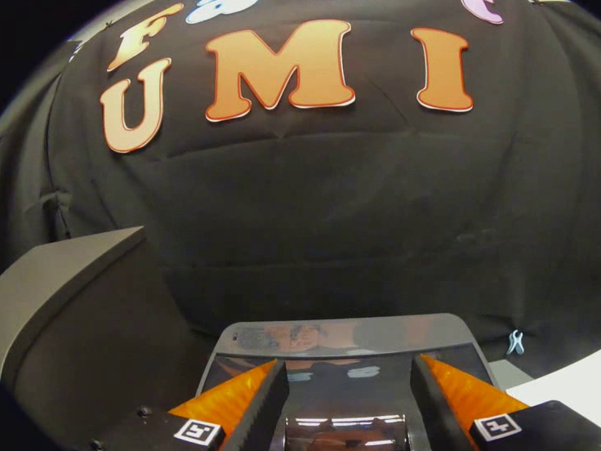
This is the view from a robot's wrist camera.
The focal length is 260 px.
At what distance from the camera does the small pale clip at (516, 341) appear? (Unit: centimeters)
Depth: 74.9 cm.
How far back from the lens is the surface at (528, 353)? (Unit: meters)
I'd say 0.727 m.
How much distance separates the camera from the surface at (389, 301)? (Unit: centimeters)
Approximately 72.4 cm.
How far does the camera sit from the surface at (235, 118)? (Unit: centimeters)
It's roughly 60.8 cm from the lens.
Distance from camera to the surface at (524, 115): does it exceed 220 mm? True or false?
true
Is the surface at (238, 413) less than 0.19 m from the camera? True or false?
true
